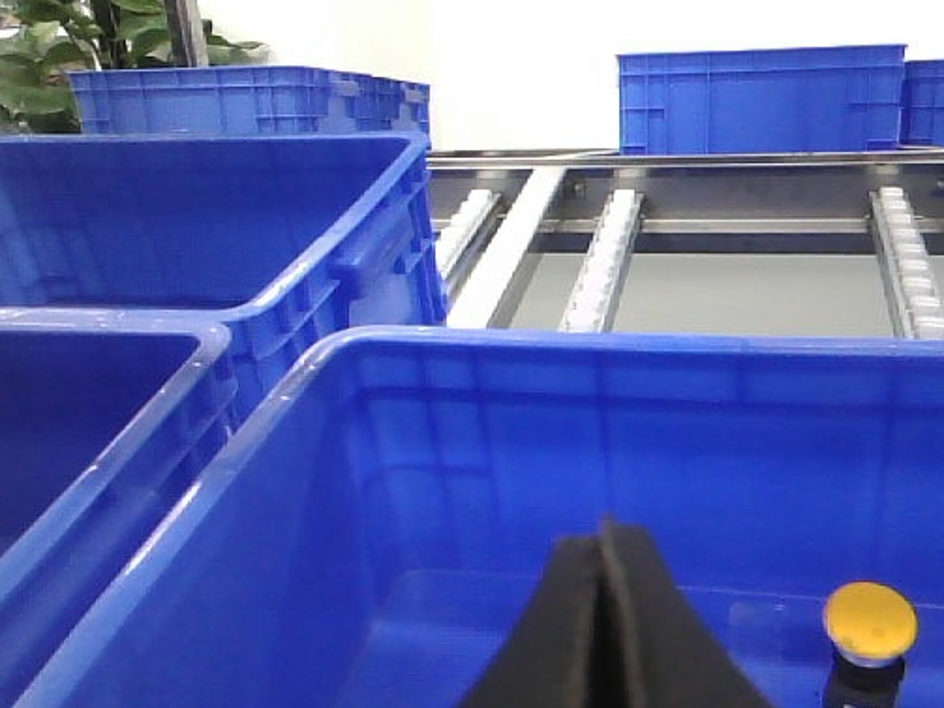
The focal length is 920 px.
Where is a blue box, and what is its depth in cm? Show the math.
Position in the image: (807, 98)
Endpoints: (621, 102), (899, 97)
Size in the image = √((899 − 621)² + (102 − 97)²) = 278 px
Real size ≈ 43.0 cm
Distance from the camera = focal length × real size ÷ size in the image = 920 × 43.0 ÷ 278 = 142.3 cm
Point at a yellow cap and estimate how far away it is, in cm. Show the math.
Position in the image: (871, 622)
Endpoints: (824, 621), (916, 621)
Size in the image = 916 − 824 = 92 px
Real size ≈ 3.8 cm
Distance from the camera = focal length × real size ÷ size in the image = 920 × 3.8 ÷ 92 = 38.0 cm
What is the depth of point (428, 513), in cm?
52.6
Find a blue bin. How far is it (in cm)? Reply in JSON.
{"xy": [316, 605], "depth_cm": 45.2}
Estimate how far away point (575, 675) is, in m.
0.08
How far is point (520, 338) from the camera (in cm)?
46.2
